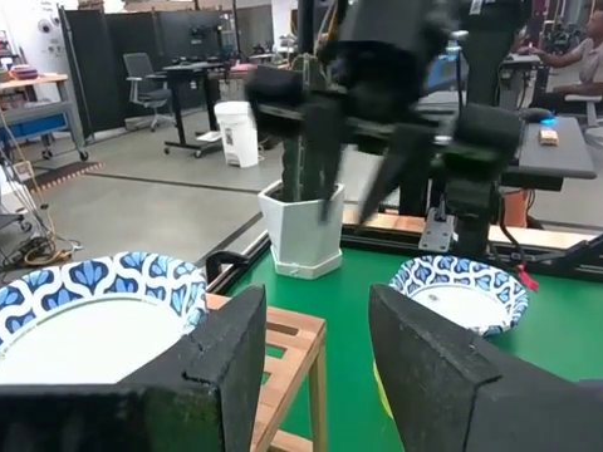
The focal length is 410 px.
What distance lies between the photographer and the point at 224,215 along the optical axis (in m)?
3.158

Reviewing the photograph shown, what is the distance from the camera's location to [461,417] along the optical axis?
6.3cm

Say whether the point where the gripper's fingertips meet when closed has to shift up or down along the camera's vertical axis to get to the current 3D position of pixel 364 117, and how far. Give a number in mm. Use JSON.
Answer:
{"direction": "up", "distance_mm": 98}

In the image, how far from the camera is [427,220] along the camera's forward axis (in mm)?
848

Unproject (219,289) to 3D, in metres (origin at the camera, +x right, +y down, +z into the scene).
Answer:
(-0.137, 0.106, 0.671)

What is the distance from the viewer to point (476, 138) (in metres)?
0.265

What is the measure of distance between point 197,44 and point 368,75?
17.283ft

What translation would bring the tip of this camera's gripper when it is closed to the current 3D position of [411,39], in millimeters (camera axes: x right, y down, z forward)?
(60, -130, 132)

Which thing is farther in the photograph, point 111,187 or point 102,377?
point 111,187

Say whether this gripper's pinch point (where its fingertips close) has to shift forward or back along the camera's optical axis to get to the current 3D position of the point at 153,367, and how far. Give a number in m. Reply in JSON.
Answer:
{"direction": "back", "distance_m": 0.048}

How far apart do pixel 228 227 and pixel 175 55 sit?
119.60 inches

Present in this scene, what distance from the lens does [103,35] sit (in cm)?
519.5

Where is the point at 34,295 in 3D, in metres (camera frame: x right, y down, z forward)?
(-0.211, 0.055, 0.309)

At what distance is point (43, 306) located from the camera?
31.3 centimetres

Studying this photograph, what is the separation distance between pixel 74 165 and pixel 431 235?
4844 millimetres

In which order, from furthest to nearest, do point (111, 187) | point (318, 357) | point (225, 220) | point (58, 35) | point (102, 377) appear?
point (58, 35), point (111, 187), point (225, 220), point (318, 357), point (102, 377)

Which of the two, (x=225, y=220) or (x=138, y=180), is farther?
(x=138, y=180)

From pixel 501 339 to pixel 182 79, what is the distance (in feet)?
16.603

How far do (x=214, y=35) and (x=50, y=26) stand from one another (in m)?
1.930

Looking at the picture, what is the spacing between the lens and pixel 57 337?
307 mm

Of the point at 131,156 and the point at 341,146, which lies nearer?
the point at 341,146

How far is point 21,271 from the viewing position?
2.504 m

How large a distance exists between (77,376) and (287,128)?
23.8cm

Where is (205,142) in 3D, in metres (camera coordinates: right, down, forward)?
(-1.149, -0.994, 4.808)

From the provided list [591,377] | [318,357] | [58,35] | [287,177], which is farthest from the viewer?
[58,35]

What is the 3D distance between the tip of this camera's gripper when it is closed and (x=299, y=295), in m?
0.565

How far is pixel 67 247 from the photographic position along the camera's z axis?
2779 mm
